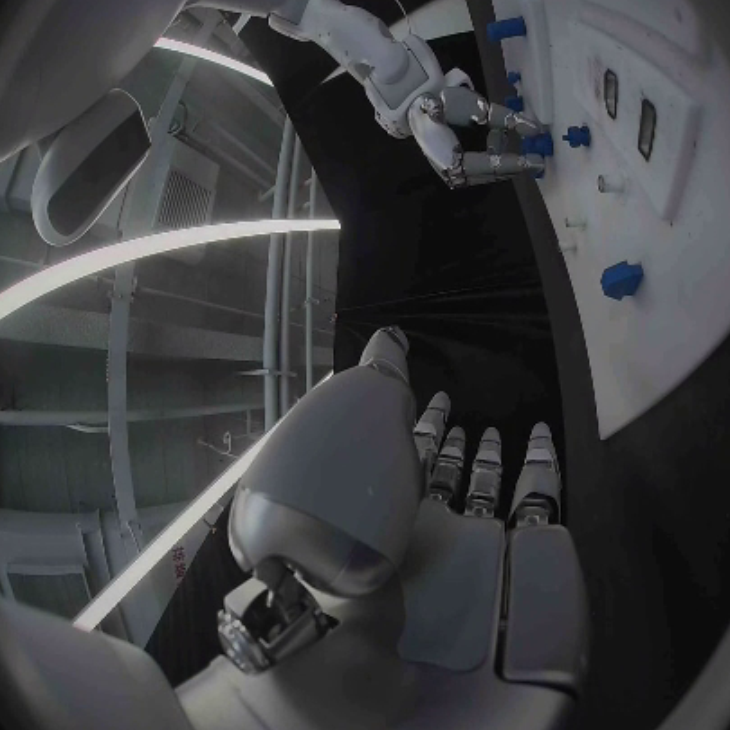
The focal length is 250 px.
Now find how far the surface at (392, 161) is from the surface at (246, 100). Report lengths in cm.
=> 272.3
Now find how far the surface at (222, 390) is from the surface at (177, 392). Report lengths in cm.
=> 46.3
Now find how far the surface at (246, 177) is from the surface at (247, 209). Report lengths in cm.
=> 33.8
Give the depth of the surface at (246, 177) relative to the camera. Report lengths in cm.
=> 245.3
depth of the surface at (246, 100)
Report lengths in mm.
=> 2276
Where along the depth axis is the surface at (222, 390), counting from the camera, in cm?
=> 227.1
